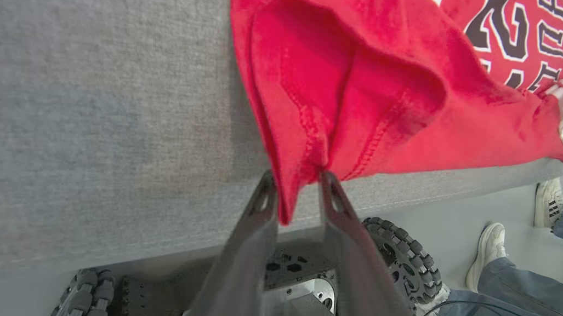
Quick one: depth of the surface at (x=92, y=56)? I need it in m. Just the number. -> 0.080
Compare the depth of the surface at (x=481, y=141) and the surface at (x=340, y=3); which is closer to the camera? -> surface at (x=340, y=3)
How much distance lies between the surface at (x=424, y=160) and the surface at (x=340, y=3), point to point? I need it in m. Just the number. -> 0.107
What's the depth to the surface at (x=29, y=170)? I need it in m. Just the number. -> 0.081
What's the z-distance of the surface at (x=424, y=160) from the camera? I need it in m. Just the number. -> 0.162
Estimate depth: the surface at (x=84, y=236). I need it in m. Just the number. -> 0.096
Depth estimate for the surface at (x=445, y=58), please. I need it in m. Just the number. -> 0.141
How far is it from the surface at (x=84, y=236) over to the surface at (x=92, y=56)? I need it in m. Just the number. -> 0.063
